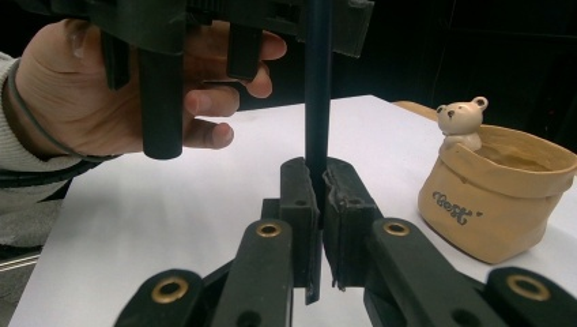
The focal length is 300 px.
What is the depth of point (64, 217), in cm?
25.5
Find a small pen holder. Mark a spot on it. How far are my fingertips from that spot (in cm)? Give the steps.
Where the fingertips would meet: pixel (311, 180), depth: about 11.2 cm
Small pen holder: pixel (493, 198), depth: about 19.0 cm
Forward = object depth - fingertip depth = 19.0 - 11.2 = 7.8 cm
Right of the fingertips: about 12.4 cm
Down from the fingertips: about 1.6 cm
Distance = sqrt(forward^2 + right^2 + down^2) = sqrt(7.8^2 + 12.4^2 + 1.6^2) = 14.7 cm
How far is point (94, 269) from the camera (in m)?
0.206
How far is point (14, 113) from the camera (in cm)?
16.1
